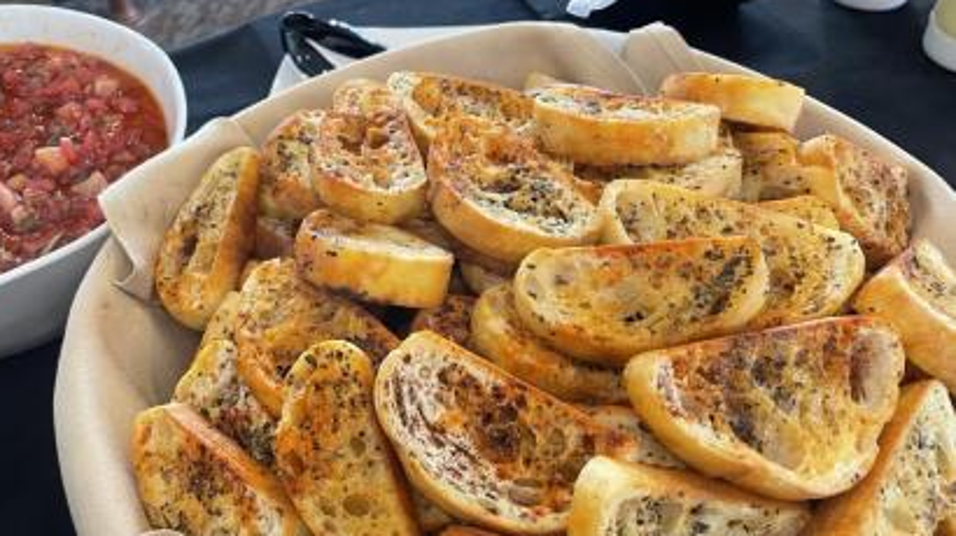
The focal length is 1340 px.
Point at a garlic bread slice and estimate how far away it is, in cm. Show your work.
Location: (775, 404)
Endpoints: (633, 406), (896, 395)
Size in the image = sqrt((896 - 633)^2 + (406 - 395)^2) = 263 px
Physical size: about 8.0 cm
Depth = focal length * physical size / size in the image = 1340 * 8.0 / 263 = 40.8 cm
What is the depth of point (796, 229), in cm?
44.6
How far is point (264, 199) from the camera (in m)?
0.494
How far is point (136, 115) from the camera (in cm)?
57.3
